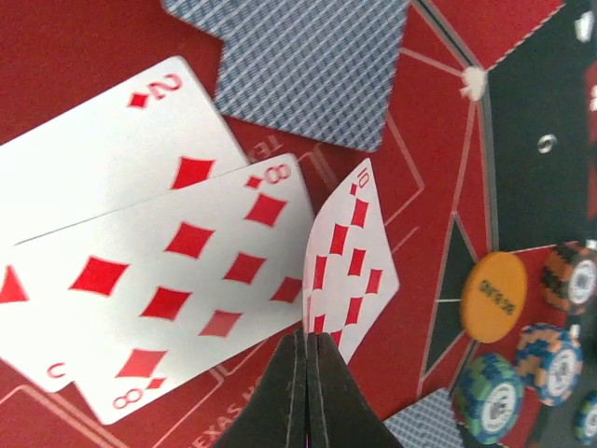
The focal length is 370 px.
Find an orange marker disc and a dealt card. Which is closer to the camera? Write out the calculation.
Orange marker disc: pixel (494, 293), depth ≈ 18.6 cm
Dealt card: pixel (150, 137), depth ≈ 10.5 cm
Compare the depths: 10.5 < 18.6
Closer to the camera: dealt card
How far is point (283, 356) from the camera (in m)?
0.076
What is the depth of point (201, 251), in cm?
11.4
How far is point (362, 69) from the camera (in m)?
0.131
